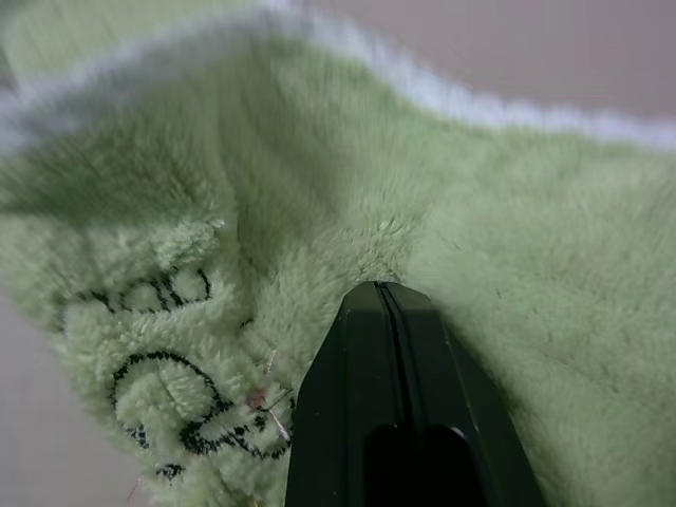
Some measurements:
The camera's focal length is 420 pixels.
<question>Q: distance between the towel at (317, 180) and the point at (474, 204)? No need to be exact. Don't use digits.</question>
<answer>Four centimetres.</answer>
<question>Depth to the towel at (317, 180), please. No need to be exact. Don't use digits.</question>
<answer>Ten centimetres.</answer>
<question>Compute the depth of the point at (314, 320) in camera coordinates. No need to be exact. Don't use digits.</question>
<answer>Nine centimetres.</answer>
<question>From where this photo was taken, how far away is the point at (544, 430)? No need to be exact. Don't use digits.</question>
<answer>Seven centimetres.</answer>
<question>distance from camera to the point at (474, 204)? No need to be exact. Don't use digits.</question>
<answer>Nine centimetres.</answer>
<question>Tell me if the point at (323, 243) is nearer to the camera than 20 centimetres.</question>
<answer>Yep.</answer>
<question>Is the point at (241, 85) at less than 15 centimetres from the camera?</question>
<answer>Yep.</answer>
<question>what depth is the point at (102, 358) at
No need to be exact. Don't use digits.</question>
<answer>Eight centimetres.</answer>
